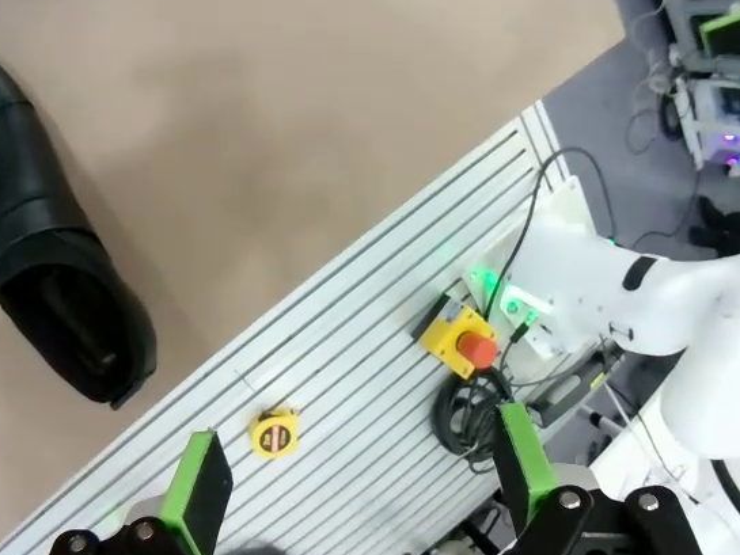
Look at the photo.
[request] What's the camera's distance to pixel column 735, row 154 in mm?
[reply] 1967 mm
[request] What's the camera's distance to pixel column 386, row 316 in mm?
[reply] 613 mm
[request] What's the camera's distance to pixel column 207, row 524 in mm?
[reply] 110 mm
[request] What's the camera's distance to pixel column 345, row 156 in mm?
[reply] 390 mm
[request] What's the camera's distance to pixel column 479, row 219 in mm?
[reply] 632 mm
[request] What's the camera's distance to pixel column 61, row 206 in mm?
[reply] 246 mm
